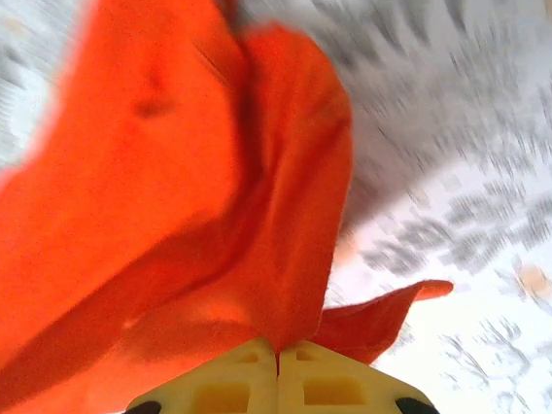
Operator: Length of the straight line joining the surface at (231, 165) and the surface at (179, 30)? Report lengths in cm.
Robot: Approx. 10.3 cm
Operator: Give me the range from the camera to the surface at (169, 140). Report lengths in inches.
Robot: Approx. 10.9 in
